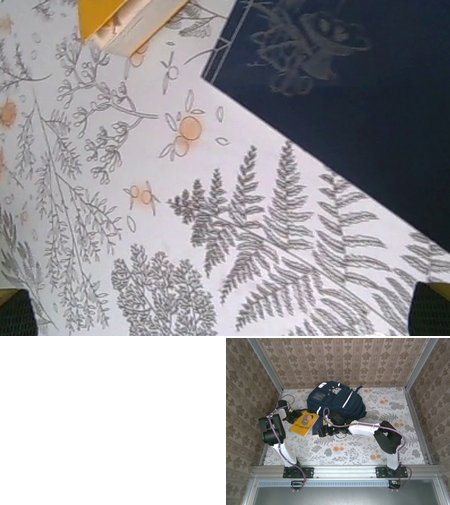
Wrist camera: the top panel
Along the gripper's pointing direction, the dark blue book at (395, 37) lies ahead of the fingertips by 0.073 metres.
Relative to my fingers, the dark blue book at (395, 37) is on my right.
